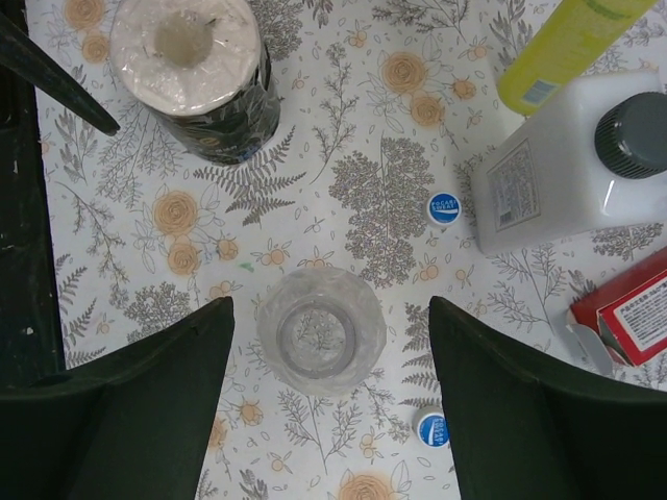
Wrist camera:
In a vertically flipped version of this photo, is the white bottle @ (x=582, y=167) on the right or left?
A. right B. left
A
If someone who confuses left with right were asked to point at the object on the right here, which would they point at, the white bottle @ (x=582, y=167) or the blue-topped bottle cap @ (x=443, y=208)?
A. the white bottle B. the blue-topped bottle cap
B
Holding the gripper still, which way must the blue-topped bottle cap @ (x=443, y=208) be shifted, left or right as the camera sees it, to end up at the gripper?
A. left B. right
A
